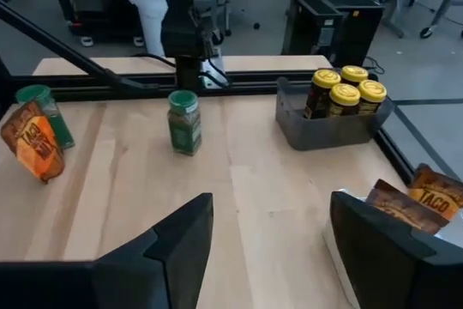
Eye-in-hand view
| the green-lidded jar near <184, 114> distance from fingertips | 35 centimeters |
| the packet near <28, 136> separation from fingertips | 43 centimeters |
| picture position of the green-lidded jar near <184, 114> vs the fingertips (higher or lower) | higher |
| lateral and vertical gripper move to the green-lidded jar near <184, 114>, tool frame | left by 10 centimeters / down by 4 centimeters |
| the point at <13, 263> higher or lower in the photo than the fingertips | lower |
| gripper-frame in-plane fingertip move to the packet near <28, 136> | left by 32 centimeters / down by 6 centimeters |
